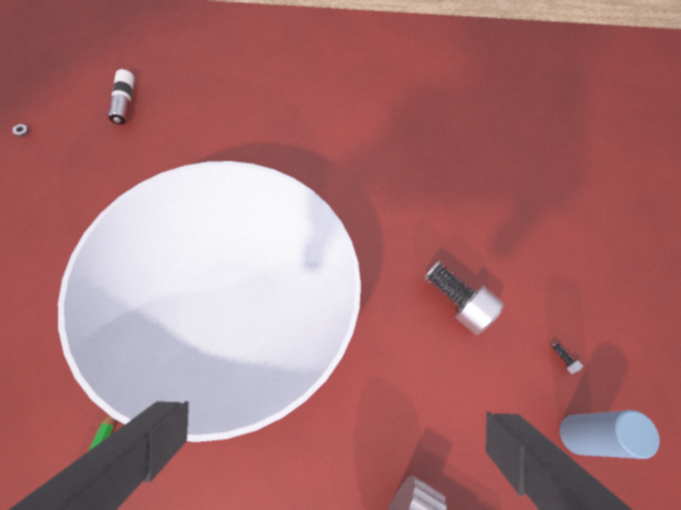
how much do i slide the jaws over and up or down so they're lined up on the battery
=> 18.7 cm left, 20.2 cm up
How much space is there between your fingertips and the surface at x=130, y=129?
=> Roughly 32.6 cm
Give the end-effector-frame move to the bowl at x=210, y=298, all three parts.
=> 9.4 cm left, 3.4 cm up, 15.1 cm forward
